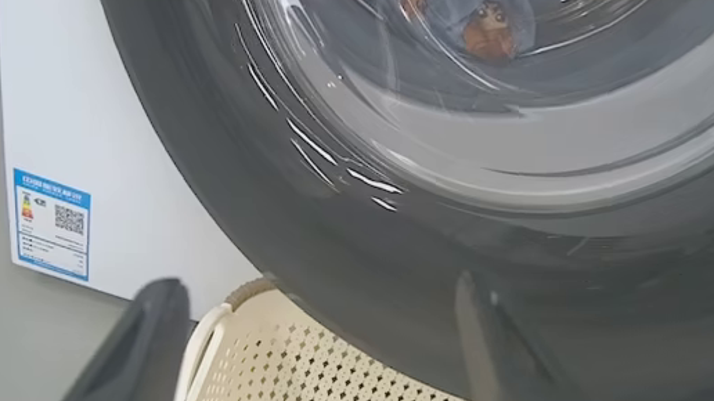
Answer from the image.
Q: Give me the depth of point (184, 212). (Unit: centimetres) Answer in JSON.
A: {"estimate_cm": 51.2}
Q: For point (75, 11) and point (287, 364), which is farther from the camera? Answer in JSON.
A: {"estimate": "point (287, 364)"}
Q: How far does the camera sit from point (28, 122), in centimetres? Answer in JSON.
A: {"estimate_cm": 48.0}
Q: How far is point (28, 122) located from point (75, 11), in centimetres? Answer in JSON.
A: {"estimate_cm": 10.5}
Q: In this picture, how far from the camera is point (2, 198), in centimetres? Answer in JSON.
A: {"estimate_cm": 64.8}
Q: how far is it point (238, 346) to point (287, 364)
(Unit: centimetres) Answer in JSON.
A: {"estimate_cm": 5.6}
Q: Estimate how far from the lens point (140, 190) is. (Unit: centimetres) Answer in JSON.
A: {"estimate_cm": 50.4}
